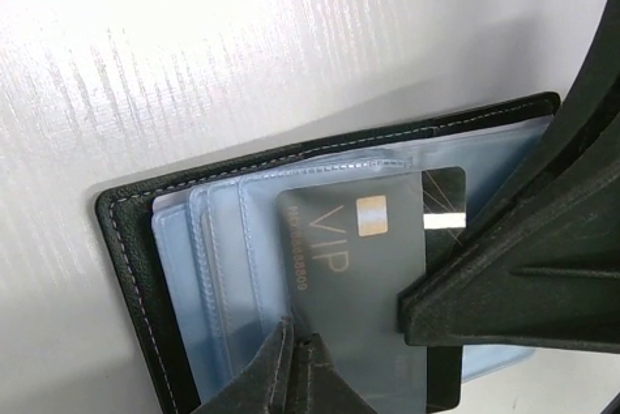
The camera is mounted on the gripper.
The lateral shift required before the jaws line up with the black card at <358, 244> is 0.6 inches right.
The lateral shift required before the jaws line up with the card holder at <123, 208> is 1.7 inches left.
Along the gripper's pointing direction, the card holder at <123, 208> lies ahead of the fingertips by 0.5 inches.
